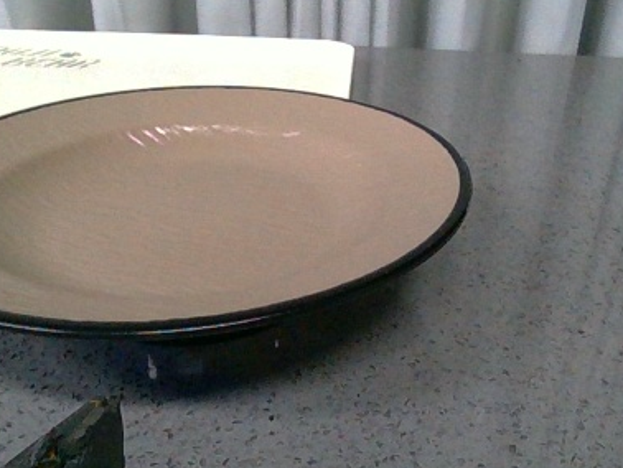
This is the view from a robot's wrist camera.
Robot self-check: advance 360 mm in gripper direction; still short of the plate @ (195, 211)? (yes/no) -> No
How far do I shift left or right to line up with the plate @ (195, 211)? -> Left 64 mm
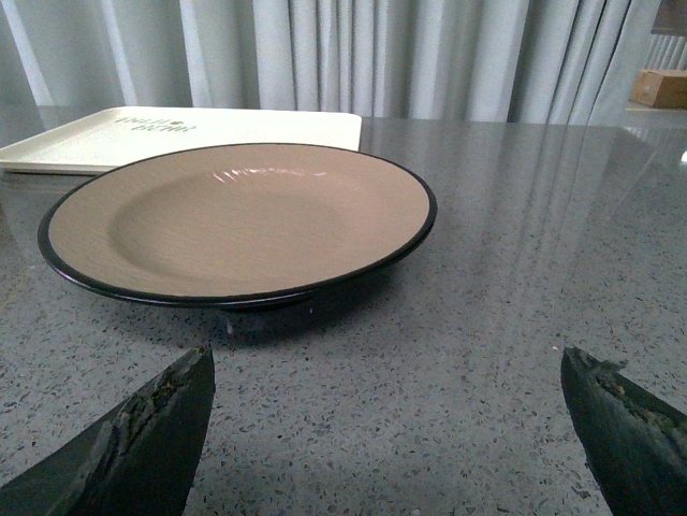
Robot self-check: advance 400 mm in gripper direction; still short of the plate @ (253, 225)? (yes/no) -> No
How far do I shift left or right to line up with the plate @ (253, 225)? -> Left 69 mm
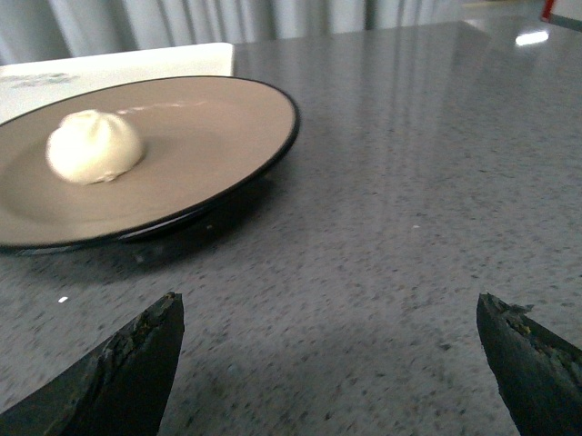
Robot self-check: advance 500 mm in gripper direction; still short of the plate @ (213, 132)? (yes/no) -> No
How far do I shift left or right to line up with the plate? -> Left 70 mm
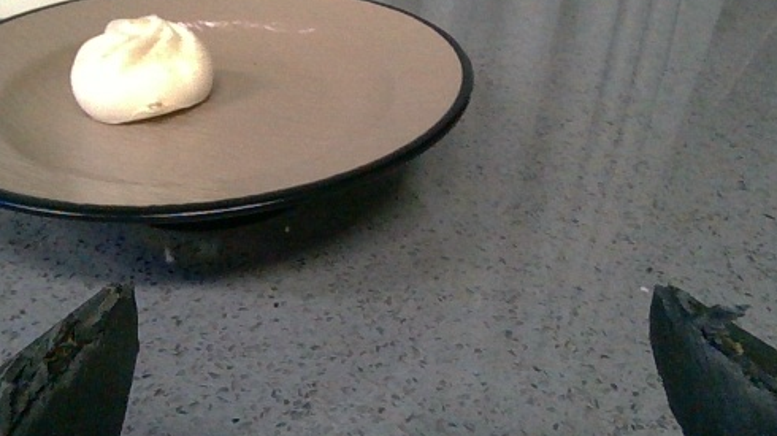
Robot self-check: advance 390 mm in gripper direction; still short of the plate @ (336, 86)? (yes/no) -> No
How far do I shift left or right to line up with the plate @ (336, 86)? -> Left 5 mm
